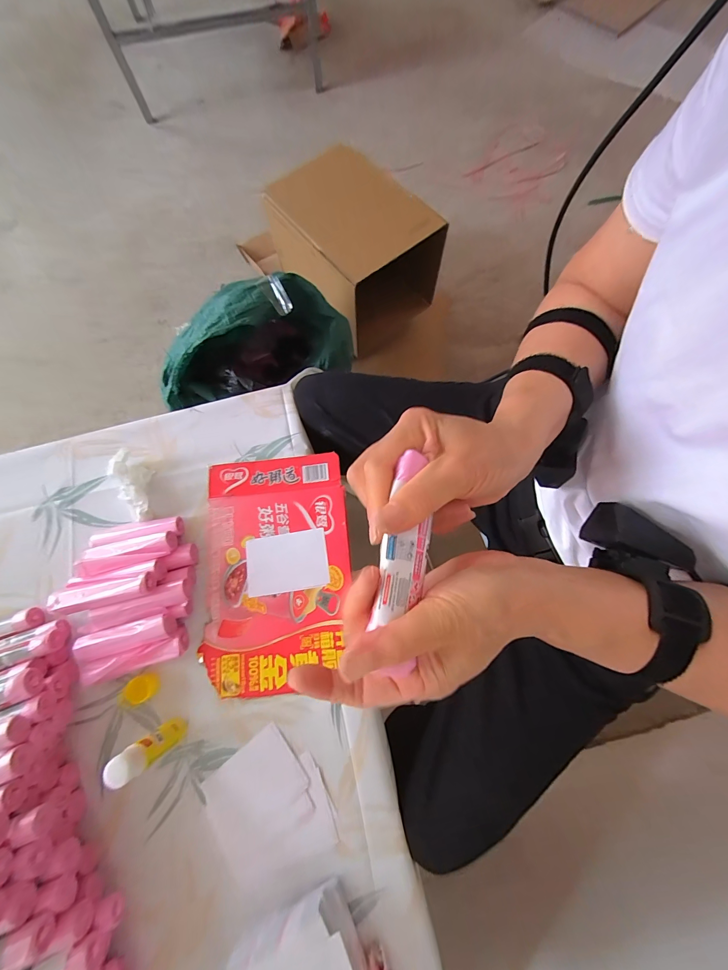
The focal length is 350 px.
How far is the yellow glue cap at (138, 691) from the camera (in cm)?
44.6
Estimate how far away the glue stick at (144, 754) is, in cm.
39.3
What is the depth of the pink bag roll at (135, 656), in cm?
45.1
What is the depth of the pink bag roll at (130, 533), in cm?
50.1
